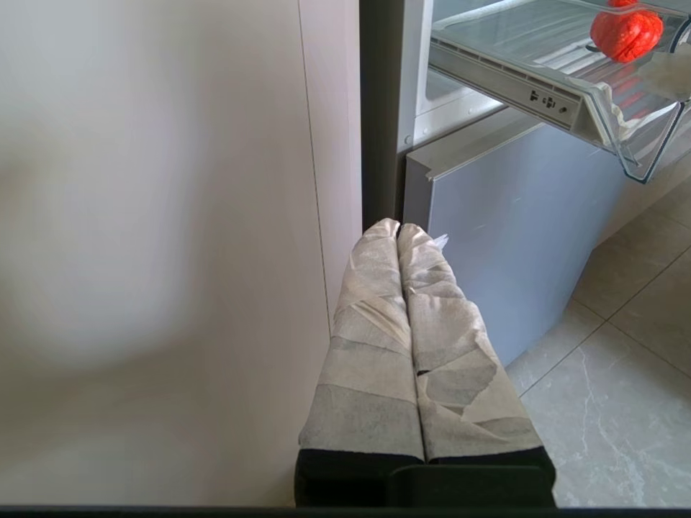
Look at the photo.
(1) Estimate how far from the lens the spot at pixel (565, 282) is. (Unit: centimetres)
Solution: About 110.5 cm from the camera.
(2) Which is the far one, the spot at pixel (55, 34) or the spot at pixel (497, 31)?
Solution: The spot at pixel (497, 31) sits farther back.
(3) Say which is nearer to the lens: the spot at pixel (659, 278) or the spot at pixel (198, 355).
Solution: It's the spot at pixel (198, 355).
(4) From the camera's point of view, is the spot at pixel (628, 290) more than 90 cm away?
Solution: Yes.
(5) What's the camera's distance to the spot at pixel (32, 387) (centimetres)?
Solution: 45.8 cm from the camera.
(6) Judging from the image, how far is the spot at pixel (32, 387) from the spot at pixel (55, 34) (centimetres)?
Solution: That's roughly 32.7 cm.
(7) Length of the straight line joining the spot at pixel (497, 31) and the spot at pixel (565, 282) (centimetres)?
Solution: approx 68.5 cm
